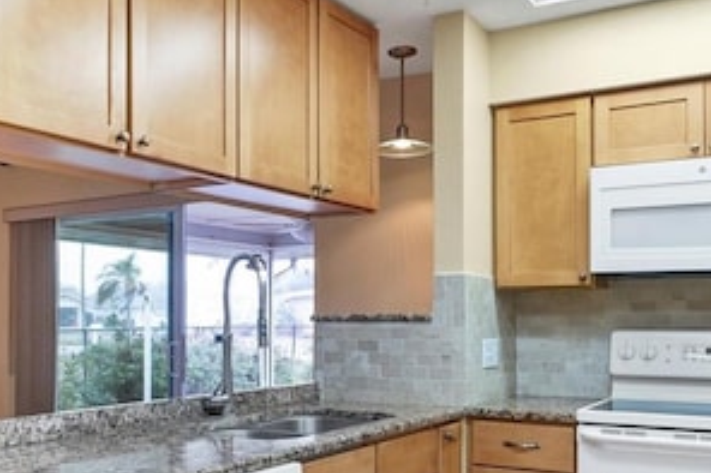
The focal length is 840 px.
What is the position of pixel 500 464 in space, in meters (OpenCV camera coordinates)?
(0.53, 0.84, 3.06)

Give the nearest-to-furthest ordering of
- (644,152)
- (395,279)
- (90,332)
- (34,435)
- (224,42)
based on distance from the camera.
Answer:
1. (34,435)
2. (224,42)
3. (644,152)
4. (395,279)
5. (90,332)

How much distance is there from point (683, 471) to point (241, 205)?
177 centimetres

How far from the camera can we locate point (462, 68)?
11.3 ft

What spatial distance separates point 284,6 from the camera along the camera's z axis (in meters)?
2.98

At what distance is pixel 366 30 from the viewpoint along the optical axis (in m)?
3.49

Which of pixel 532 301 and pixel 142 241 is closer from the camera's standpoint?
pixel 532 301

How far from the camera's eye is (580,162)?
339 cm

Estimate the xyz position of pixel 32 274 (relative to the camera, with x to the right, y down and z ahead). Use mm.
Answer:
(-2234, 265, 5650)

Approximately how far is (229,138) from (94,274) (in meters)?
3.63

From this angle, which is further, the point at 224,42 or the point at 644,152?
the point at 644,152

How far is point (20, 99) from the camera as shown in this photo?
6.28ft

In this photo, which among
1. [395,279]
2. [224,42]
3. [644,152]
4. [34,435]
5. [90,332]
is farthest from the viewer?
[90,332]

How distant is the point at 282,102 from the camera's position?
2917 mm

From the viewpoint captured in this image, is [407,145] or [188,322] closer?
[407,145]

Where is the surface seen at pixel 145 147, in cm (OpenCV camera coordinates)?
(-58, -24, 229)

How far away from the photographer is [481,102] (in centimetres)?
353

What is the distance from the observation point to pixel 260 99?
280 cm

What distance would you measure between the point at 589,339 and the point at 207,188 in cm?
175

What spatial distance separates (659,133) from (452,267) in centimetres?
90

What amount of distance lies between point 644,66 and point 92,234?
154 inches

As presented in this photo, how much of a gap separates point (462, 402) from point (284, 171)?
43.8 inches

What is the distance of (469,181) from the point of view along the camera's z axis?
3.39 m
